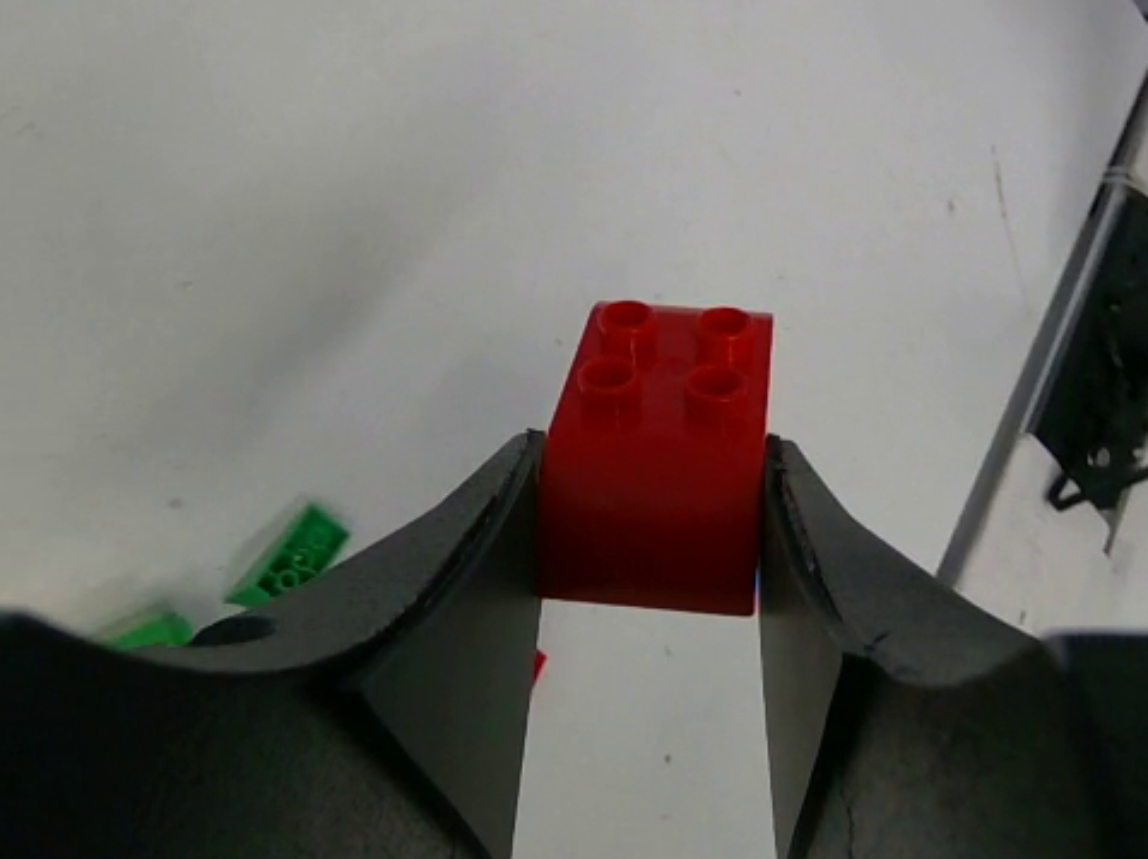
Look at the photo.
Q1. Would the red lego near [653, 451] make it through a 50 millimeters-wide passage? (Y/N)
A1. Y

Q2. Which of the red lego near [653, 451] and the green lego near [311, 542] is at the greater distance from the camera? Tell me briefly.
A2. The green lego, by depth.

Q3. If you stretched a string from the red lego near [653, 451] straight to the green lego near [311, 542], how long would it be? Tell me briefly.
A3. Around 188 millimeters, point to point.

